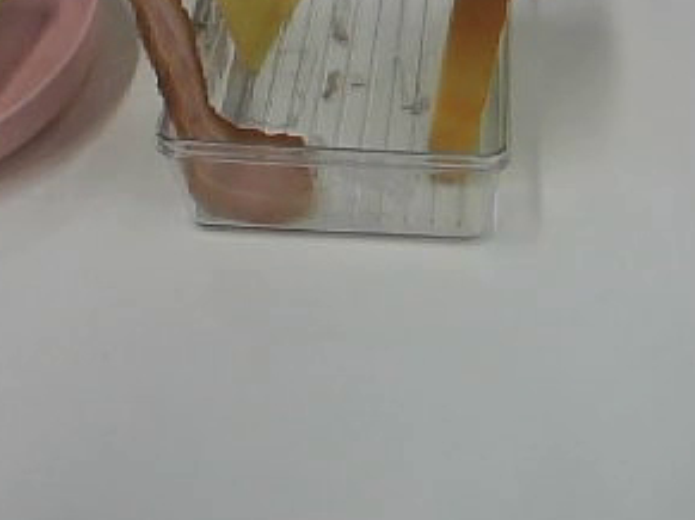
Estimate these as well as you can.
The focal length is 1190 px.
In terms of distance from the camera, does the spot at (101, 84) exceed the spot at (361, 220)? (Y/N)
Y

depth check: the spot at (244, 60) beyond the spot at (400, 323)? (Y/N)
Y

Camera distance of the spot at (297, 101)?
Roughly 0.535 metres.

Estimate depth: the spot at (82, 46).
The depth is 0.519 metres.

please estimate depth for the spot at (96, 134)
I'd say 0.525 metres.

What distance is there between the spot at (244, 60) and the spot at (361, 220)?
Around 0.113 metres, point to point.

